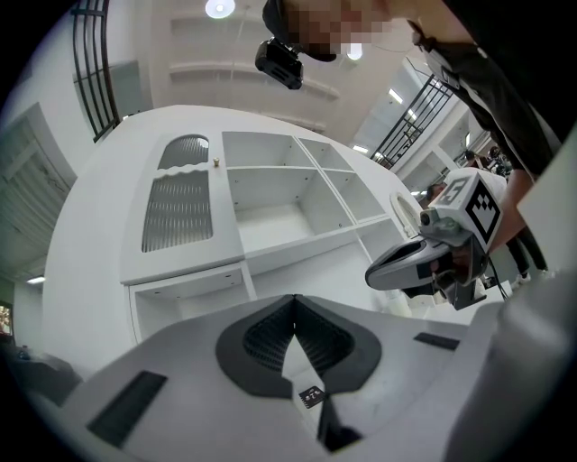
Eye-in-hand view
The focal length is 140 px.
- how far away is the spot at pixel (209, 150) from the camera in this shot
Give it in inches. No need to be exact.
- ~16 inches
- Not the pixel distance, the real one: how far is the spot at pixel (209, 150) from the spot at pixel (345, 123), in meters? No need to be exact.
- ~5.40 meters
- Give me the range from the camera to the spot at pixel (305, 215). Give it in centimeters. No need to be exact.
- ~74 centimeters
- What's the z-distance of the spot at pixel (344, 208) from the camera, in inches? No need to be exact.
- ~20 inches
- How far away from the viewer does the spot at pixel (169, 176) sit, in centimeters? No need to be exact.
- ~32 centimeters
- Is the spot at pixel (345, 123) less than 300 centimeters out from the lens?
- no
